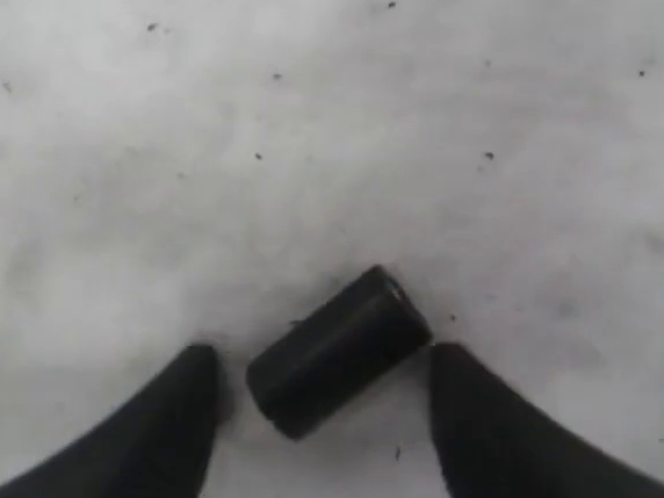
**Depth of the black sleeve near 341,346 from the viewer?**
106 millimeters.

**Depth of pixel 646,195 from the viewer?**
116 millimeters.

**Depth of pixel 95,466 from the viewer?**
74 millimeters.

